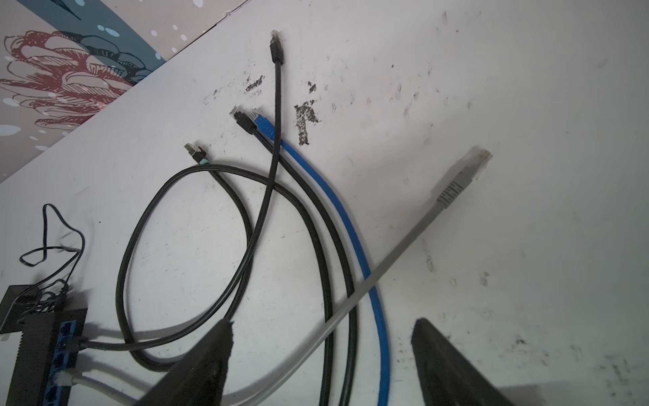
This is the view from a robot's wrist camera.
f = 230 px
depth at the point at [179, 246] - 0.249 m
depth at the point at [358, 320] - 0.164 m
depth at the point at [173, 14] - 0.352 m
